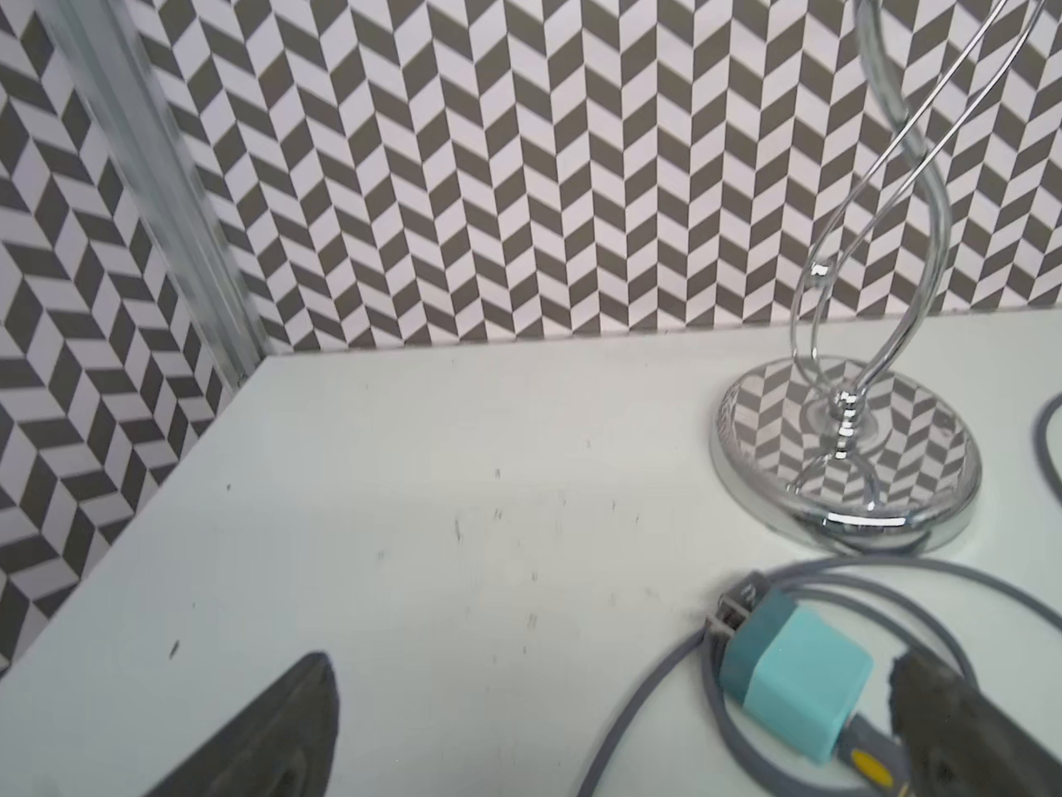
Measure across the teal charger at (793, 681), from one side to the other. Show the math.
Actual size ≈ 4.7 cm
Edges: (760, 725), (834, 628)
Size in the image = sqrt((834 - 760)^2 + (725 - 628)^2) = 122 px
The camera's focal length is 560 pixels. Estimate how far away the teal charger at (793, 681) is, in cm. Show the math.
Depth = focal length * actual size / size in the image = 560 * 4.7 / 122 = 21.6 cm
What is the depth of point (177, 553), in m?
0.318
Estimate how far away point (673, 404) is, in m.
0.389
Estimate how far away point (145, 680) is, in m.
0.262
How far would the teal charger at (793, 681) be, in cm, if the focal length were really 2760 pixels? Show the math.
Depth = focal length * actual size / size in the image = 2760 * 4.7 / 122 = 106.3 cm
